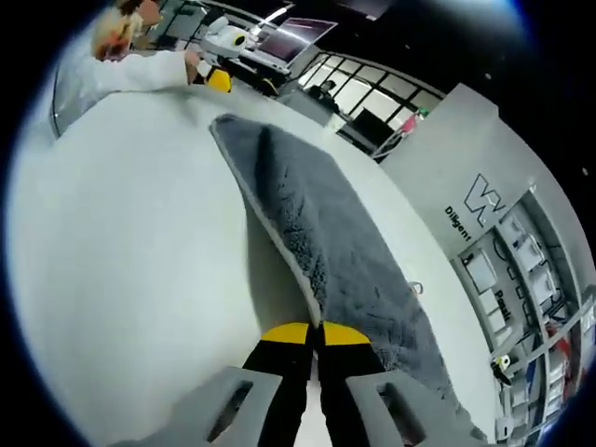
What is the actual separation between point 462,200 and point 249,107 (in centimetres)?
257.0

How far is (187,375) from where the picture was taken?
0.07 meters

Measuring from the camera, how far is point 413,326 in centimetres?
21.3

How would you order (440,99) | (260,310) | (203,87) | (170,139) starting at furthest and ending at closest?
1. (440,99)
2. (203,87)
3. (170,139)
4. (260,310)

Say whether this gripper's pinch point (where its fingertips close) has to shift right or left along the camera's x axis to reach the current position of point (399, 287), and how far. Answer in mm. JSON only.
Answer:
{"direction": "right", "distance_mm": 120}

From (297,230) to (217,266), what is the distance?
0.08 meters

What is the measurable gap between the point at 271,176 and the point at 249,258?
11.0 centimetres

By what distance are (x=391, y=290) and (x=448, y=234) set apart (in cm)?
245.2

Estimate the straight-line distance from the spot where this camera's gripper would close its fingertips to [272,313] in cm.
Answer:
3.7

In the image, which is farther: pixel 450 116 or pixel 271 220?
pixel 450 116

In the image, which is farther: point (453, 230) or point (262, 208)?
point (453, 230)

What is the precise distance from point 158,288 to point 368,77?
526.2 centimetres

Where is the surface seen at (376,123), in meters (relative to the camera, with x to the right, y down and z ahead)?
(1.305, -2.116, 3.208)

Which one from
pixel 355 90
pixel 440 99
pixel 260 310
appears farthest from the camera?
pixel 355 90

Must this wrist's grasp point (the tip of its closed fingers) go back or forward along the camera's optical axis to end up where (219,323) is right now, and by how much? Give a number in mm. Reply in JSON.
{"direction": "back", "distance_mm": 27}

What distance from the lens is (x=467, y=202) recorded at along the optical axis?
184.8 centimetres

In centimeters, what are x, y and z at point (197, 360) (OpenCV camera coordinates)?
(-6.0, 6.9, 7.7)

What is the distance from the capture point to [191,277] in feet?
0.35

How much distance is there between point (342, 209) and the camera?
30.0 centimetres

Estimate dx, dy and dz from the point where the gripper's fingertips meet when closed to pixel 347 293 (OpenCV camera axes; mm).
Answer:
(26, 2, 50)

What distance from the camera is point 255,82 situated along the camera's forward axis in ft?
0.98

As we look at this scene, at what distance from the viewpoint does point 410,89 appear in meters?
2.75

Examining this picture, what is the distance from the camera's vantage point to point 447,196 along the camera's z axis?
6.750 feet

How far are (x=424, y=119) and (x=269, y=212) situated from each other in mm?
3005

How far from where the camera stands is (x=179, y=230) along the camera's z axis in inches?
4.77

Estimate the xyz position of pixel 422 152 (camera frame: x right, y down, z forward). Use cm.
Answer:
(156.2, -111.6, 222.3)

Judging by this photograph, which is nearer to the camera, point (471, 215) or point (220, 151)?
point (220, 151)
